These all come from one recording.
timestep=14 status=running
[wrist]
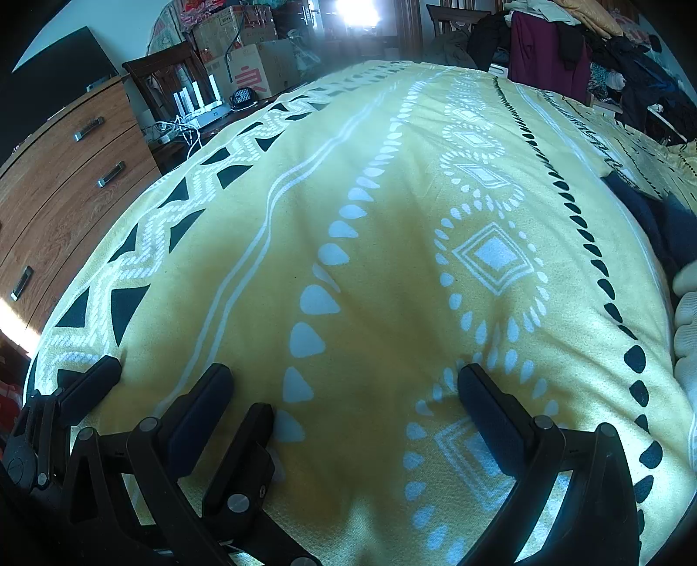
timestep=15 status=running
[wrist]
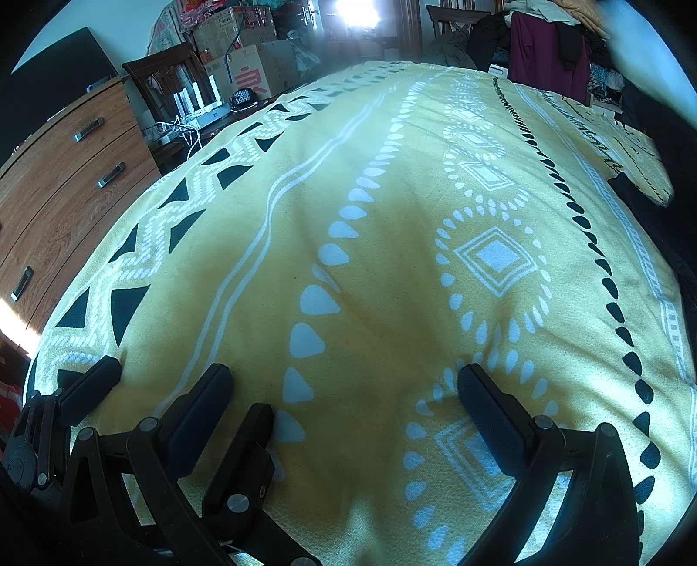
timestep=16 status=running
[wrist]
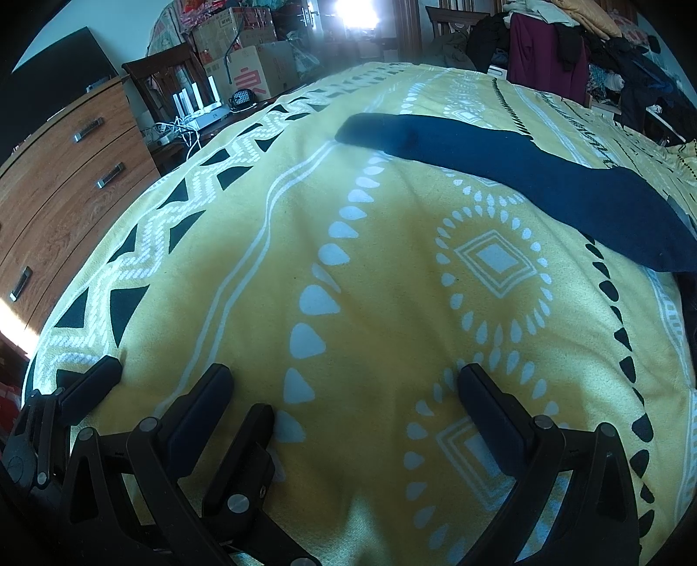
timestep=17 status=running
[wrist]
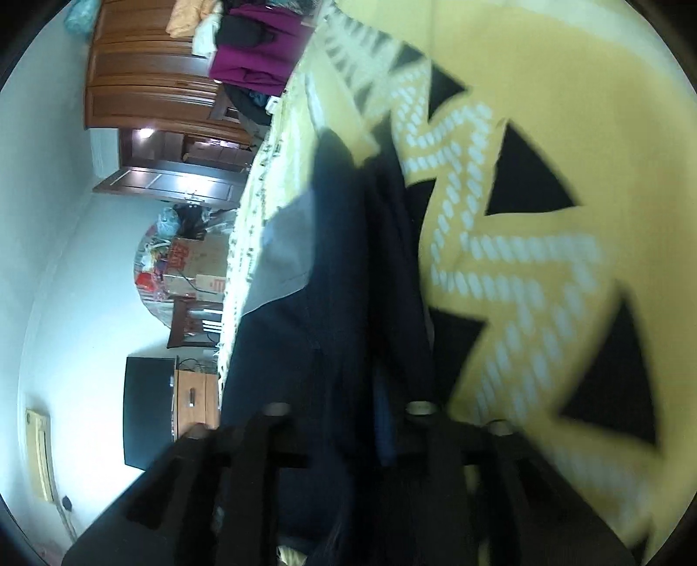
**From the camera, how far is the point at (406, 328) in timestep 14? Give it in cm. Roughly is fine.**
12

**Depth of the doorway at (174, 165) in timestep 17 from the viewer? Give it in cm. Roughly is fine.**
210

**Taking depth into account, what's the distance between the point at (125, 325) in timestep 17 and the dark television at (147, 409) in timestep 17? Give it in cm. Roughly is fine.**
74

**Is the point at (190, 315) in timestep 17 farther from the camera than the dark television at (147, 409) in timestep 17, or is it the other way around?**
point at (190, 315) in timestep 17

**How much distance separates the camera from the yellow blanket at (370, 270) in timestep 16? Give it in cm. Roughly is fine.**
14

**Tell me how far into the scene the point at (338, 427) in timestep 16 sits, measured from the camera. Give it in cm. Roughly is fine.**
10

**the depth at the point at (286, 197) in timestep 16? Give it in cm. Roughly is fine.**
18

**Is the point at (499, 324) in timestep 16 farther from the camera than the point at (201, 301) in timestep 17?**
No.

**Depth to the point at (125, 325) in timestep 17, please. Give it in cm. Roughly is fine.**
162

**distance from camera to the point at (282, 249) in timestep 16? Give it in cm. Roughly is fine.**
15

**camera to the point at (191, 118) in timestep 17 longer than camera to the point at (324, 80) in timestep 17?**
Yes.

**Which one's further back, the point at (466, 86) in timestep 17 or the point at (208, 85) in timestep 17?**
point at (208, 85) in timestep 17

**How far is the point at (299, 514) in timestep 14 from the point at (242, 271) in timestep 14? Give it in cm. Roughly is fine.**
13

